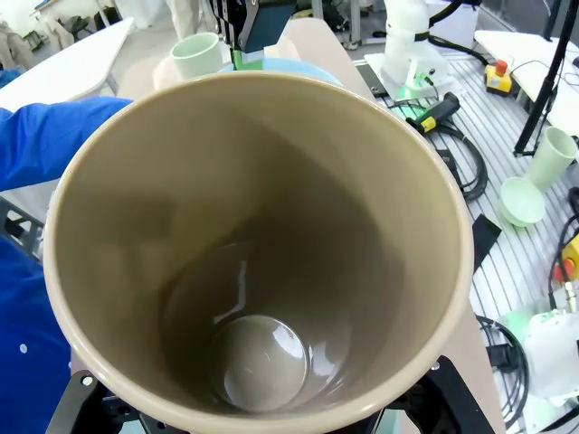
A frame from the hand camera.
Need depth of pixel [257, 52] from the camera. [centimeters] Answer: Roughly 21.4 centimeters.
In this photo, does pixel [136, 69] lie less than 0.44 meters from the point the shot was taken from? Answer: no
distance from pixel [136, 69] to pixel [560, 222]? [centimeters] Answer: approx 117.8 centimeters
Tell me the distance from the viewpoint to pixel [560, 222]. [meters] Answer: That's 0.556 meters.
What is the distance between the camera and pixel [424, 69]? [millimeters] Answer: Roughly 758 millimeters from the viewpoint.
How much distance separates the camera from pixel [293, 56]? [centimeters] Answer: The depth is 71.0 centimeters.
